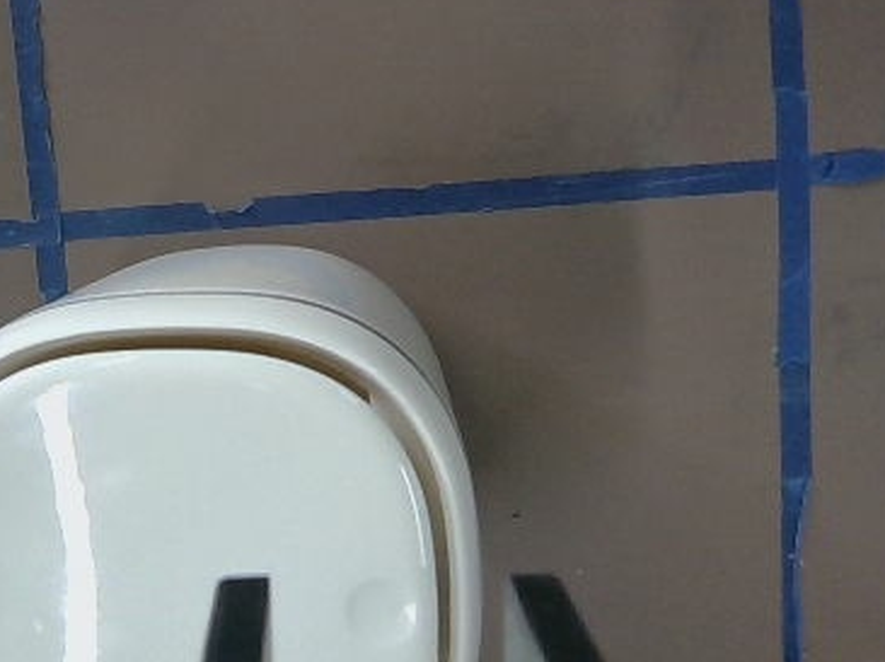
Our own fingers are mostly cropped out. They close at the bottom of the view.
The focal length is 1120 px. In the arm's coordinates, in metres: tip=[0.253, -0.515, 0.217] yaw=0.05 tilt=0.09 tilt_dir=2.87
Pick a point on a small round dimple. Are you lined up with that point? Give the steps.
Small round dimple: at (383, 612)
Spot straight below the gripper: (396, 492)
Gap right in the picture ~ -0.003 m
Gap up in the picture ~ -0.027 m
Picture right, in the arm's axes = (cos(yaw), sin(yaw)) = (cos(0.05), sin(0.05)) = (0.999, 0.050)
Picture up, in the arm's axes = (-sin(yaw), cos(yaw)) = (-0.050, 0.999)
Move = gap right * picture right + gap up * picture up = -0.003 * (0.999, 0.050) + (-0.027) * (-0.050, 0.999) = (-0.002, -0.027) m
New position = tip + move = (0.253, -0.515) + (-0.002, -0.027) = (0.251, -0.542) m
Length of the move = sqrt((-0.002)**2 + (-0.027)**2) = 0.027 m
Lined up (within 0.02 m)? 0.027 >= 0.02, so no
